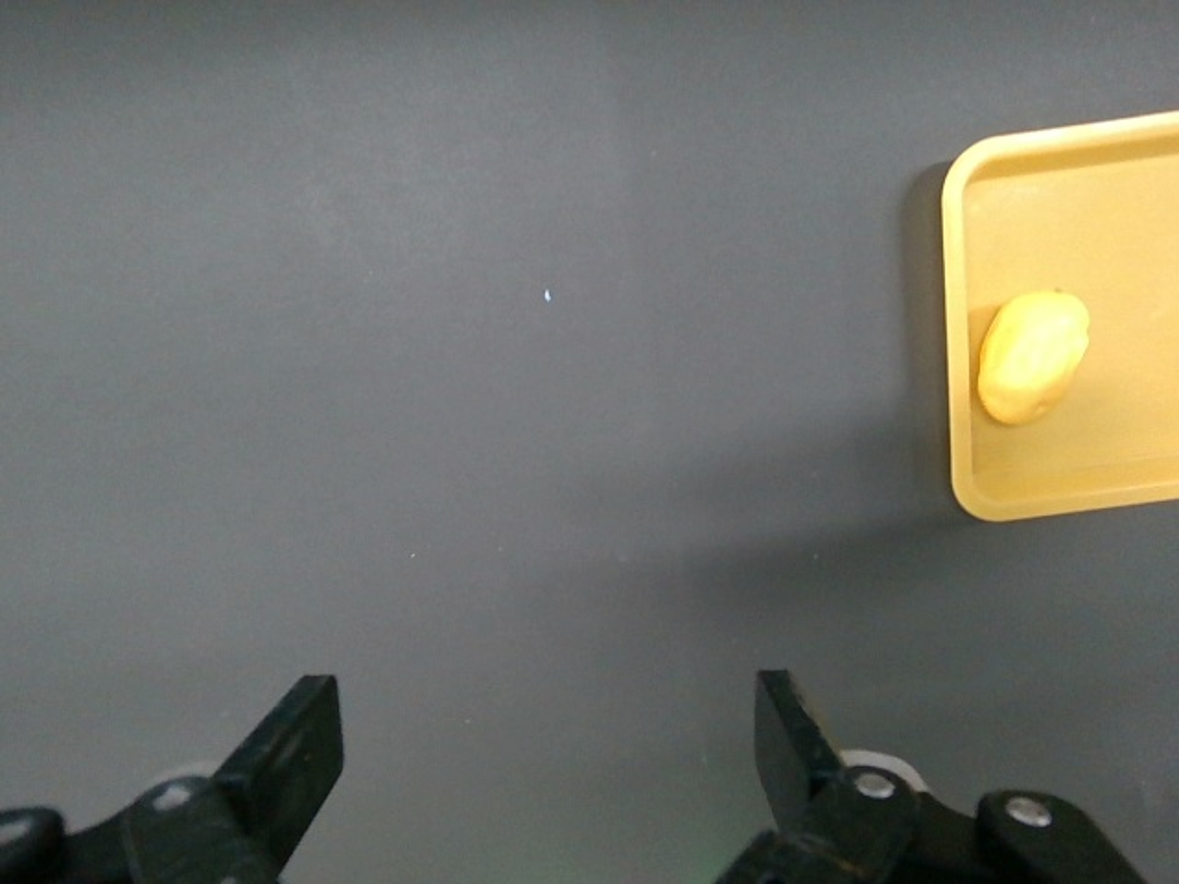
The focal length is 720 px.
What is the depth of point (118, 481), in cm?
53.5
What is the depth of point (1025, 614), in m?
0.561
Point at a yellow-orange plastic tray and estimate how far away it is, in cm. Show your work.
Location: (1071, 210)
Endpoints: (1061, 127), (1061, 512)
Span in pixels = 512 - 127 = 385 px
True span ~ 26.6 cm
Depth = focal length * true span / span in pixels = 720 * 26.6 / 385 = 49.7 cm
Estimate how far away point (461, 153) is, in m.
0.491
